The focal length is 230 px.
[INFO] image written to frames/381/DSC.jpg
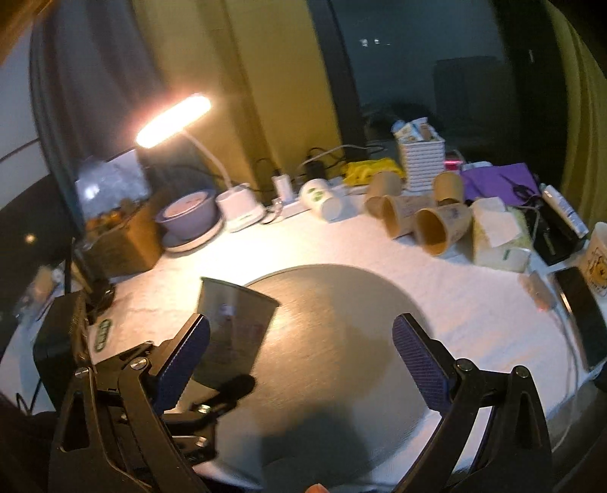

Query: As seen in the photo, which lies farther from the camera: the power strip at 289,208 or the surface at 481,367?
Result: power strip at 289,208
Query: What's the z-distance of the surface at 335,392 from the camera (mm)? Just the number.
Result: 201
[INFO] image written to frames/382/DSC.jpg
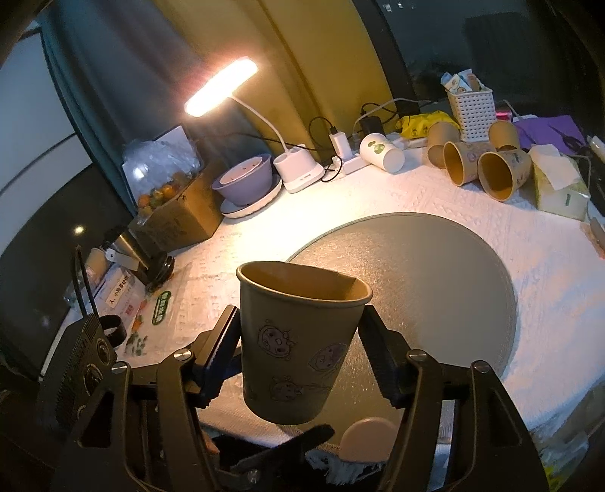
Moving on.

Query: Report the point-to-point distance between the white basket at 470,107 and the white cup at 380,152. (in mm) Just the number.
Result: 248
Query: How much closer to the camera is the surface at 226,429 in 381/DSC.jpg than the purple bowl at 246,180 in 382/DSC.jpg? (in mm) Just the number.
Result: 326
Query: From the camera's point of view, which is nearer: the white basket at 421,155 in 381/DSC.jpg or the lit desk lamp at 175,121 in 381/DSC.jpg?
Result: lit desk lamp
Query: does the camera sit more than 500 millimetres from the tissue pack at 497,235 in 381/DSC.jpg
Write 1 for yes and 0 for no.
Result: 0
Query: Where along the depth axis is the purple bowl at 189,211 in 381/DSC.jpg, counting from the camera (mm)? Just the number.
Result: 491
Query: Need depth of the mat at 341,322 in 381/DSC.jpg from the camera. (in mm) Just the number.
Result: 267
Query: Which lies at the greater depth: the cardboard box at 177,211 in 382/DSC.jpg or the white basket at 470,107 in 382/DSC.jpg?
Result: cardboard box
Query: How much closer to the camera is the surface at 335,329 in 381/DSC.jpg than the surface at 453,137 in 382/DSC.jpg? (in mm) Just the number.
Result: 74
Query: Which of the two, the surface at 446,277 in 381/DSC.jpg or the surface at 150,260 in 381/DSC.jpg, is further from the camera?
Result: surface at 150,260 in 381/DSC.jpg
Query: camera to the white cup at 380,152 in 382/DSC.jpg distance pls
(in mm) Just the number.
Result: 403
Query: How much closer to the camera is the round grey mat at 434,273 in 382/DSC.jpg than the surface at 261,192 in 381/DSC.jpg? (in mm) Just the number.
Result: 358
